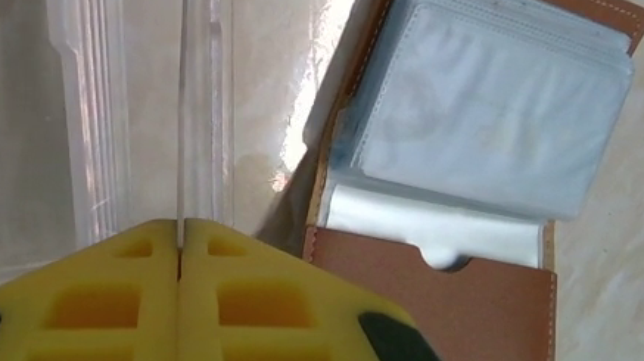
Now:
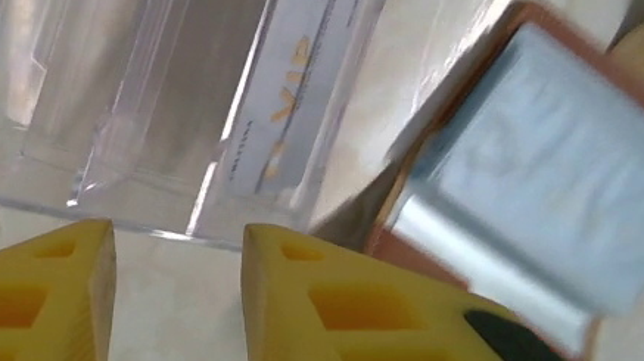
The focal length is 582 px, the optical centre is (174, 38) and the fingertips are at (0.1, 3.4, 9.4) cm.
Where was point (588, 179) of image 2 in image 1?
[516, 102]
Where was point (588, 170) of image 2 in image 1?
[514, 93]
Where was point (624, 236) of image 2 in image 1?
[563, 142]
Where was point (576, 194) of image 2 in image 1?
[507, 122]
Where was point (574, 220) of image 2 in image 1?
[509, 148]
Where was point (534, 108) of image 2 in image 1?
[443, 53]
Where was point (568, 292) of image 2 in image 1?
[518, 214]
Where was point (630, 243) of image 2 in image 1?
[570, 146]
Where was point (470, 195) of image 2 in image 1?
[397, 167]
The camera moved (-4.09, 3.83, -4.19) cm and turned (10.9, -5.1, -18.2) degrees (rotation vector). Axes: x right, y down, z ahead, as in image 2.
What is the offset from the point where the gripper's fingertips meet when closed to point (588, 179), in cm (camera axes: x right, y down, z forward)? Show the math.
In image 1: (516, 102)
Lens distortion: small
Corrected for the turn = (516, 102) rotated by (-10.9, 5.1, 18.2) degrees = (552, 351)
Shift in y = 351 − 179 = 172 px
Pixels from centre = 351 − 38 = 313 px
Depth = (focal length × move down − pixels from centre × move ahead) / shift = (582 × 3.83 − 313 × (-4.19)) / 172 = (2229.06 − (-1311.47)) / 172 = 3540.53 / 172 = 20.6 cm
Right of the camera ≈ 14.9 cm
Down from the camera ≈ 5.0 cm
From the fingertips = (right, down, depth) − fingertips = (14.9, 5.0, 20.6) − (0.1, 3.4, 9.4) = (14.8, 1.6, 11.2) cm
Would the fingertips close on that exact spot? no
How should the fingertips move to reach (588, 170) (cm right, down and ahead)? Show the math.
In image 1: (514, 93)
Lens distortion: small
Corrected for the turn = (514, 93) rotated by (-10.9, 5.1, 18.2) degrees = (551, 340)
Shift in y = 340 − 170 = 170 px
Pixels from centre = 340 − 38 = 302 px
Depth = (focal length × move down − pixels from centre × move ahead) / shift = (582 × 3.83 − 302 × (-4.19)) / 170 = (2229.06 − (-1265.38)) / 170 = 3494.44 / 170 = 20.6 cm
Right of the camera ≈ 14.9 cm
Down from the camera ≈ 4.7 cm
From the fingertips = (right, down, depth) − fingertips = (14.9, 4.7, 20.6) − (0.1, 3.4, 9.4) = (14.8, 1.3, 11.2) cm
Would the fingertips close on that exact spot? no
